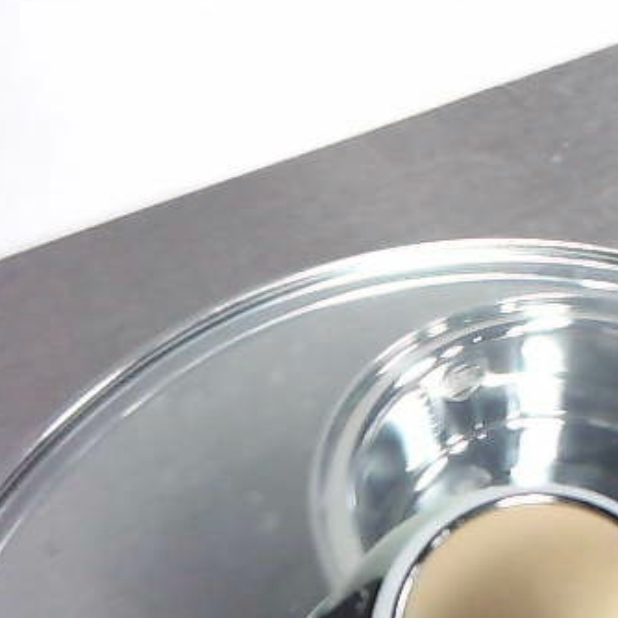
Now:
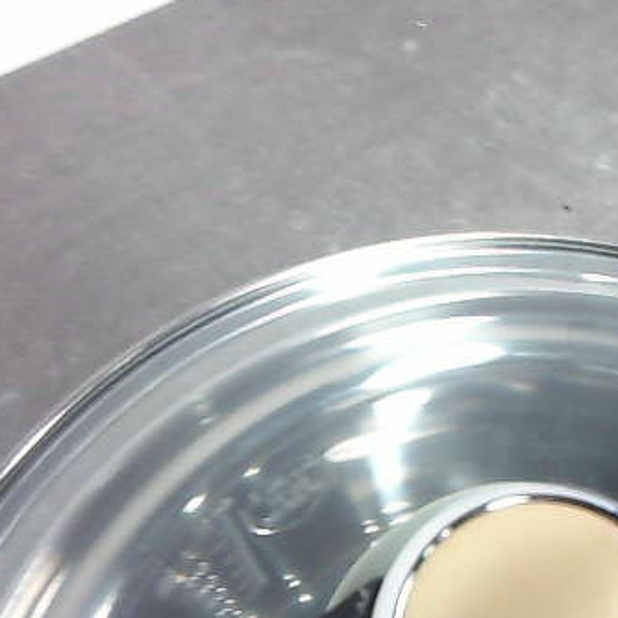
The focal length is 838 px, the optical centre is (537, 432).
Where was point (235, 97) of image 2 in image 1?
[441, 182]
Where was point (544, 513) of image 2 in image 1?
moved
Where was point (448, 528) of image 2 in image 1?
moved
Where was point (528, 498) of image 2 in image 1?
moved
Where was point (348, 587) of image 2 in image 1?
moved
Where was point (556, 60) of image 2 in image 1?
out of view
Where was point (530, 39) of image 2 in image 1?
out of view
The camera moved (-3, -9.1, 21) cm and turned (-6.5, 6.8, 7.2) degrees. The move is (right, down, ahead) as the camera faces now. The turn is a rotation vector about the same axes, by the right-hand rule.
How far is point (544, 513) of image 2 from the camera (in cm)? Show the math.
In image 1: it moved, so can't triangulate
Depth by eye ≈ 11.4 cm
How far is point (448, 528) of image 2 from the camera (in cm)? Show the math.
In image 1: it moved, so can't triangulate
Depth by eye ≈ 11.3 cm
